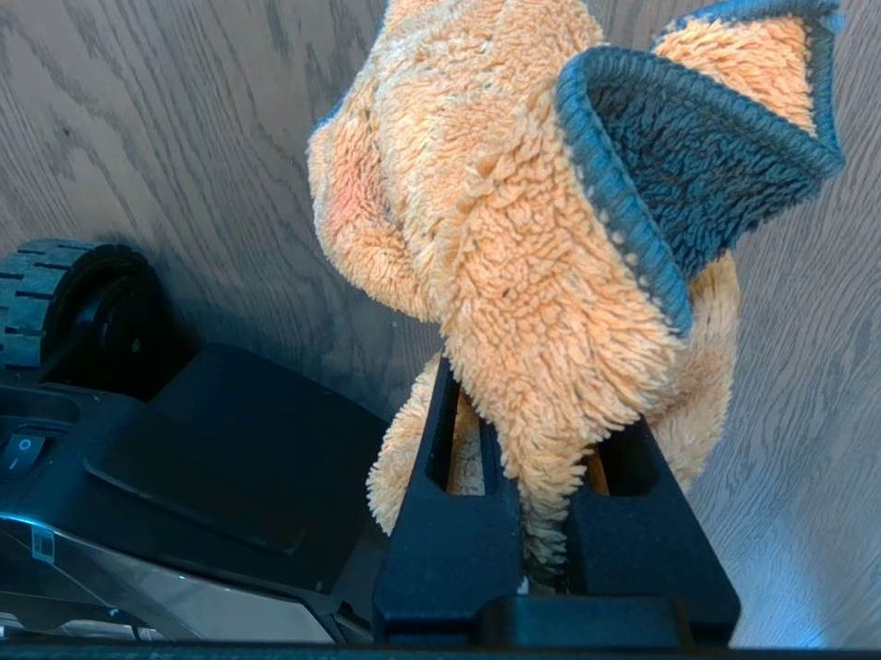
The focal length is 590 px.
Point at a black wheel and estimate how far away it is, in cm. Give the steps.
Location: (50, 278)
Edges: (8, 256), (71, 328)
Span in the image = √((71 - 8)² + (328 - 256)²) = 96 px
Actual span ≈ 6.2 cm
Depth = focal length × actual span / span in the image = 590 × 6.2 / 96 = 38.1 cm
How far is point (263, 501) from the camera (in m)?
0.358
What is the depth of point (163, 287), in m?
0.488
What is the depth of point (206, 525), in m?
0.326
